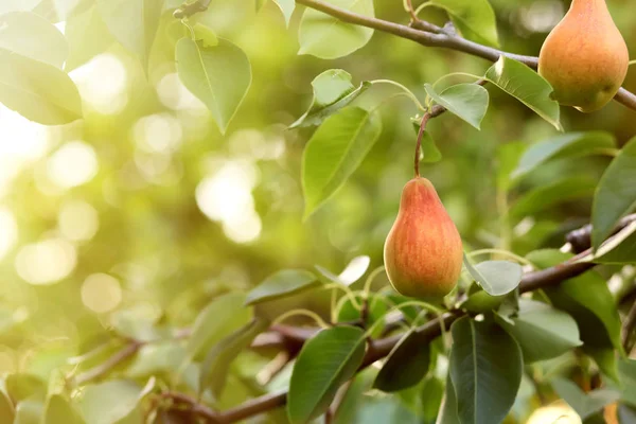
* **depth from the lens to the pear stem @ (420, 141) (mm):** 702
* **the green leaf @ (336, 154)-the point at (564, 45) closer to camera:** point at (564, 45)
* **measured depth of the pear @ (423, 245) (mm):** 715
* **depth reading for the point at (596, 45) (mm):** 708
